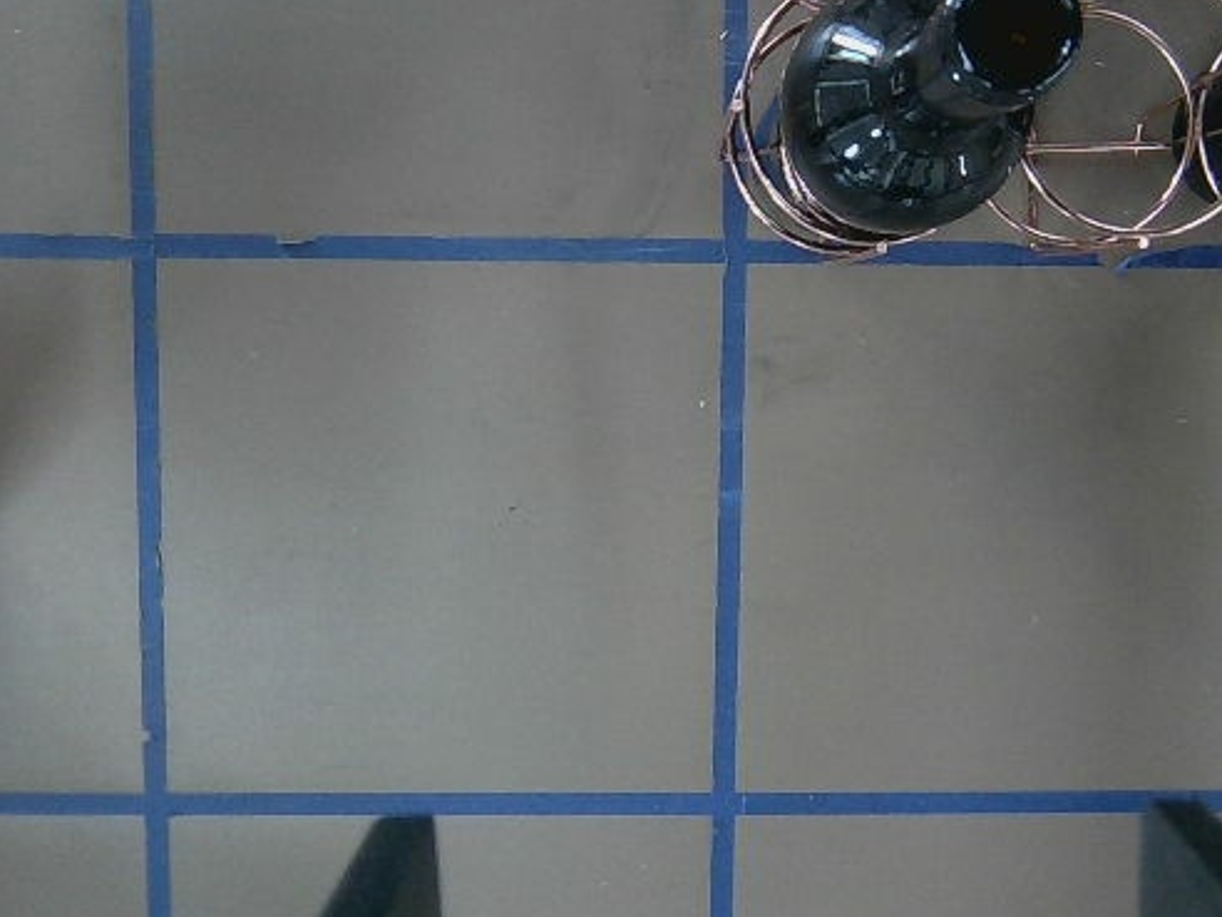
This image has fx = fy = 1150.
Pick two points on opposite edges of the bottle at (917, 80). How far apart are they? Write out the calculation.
True size ≈ 6.7 cm
Edge pixels: (812, 23), (1025, 140)
Size in pixels = √((1025 - 812)² + (140 - 23)²) = 243 px
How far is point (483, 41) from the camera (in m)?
0.47
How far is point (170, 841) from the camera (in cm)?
49.4
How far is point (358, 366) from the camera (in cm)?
48.0
